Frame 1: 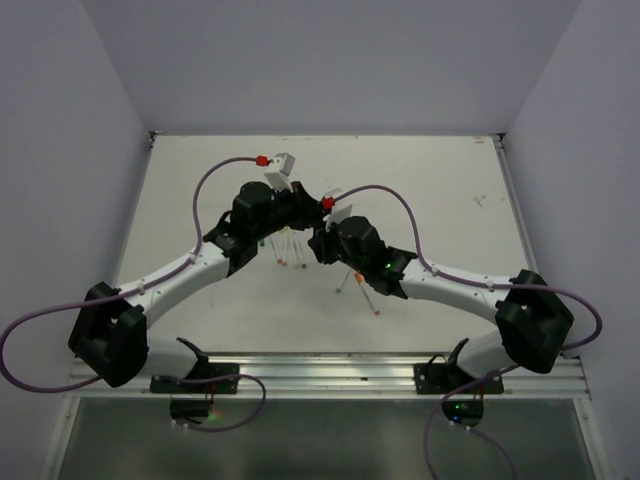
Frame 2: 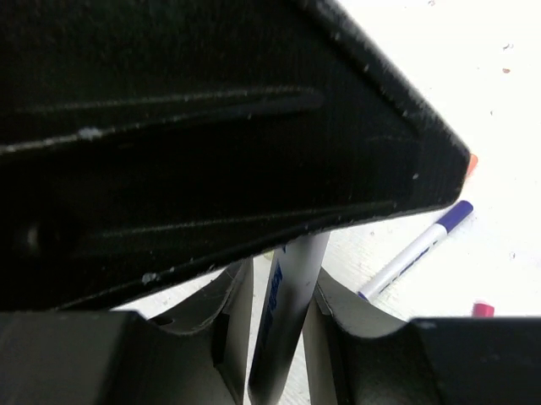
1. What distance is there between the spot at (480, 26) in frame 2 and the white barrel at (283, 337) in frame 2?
Straight-line distance, the spot at (480, 26) in frame 2 to the white barrel at (283, 337) in frame 2: 14.6 inches.
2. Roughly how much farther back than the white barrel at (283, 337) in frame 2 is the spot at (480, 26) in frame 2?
How much farther the spot at (480, 26) in frame 2 is than the white barrel at (283, 337) in frame 2 from the camera: 8.6 inches.
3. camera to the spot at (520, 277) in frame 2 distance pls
The spot at (520, 277) in frame 2 lies at roughly 10.1 inches from the camera.
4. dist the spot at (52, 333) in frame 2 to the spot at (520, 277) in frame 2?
The distance of the spot at (52, 333) in frame 2 from the spot at (520, 277) in frame 2 is about 12.2 inches.
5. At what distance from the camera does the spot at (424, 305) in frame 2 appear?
The estimated depth of the spot at (424, 305) in frame 2 from the camera is 10.4 inches.
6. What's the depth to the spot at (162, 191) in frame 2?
The spot at (162, 191) in frame 2 has a depth from the camera of 1.8 inches.
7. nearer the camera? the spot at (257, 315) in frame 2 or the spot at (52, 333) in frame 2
Between the spot at (257, 315) in frame 2 and the spot at (52, 333) in frame 2, the one that comes first in depth is the spot at (52, 333) in frame 2.
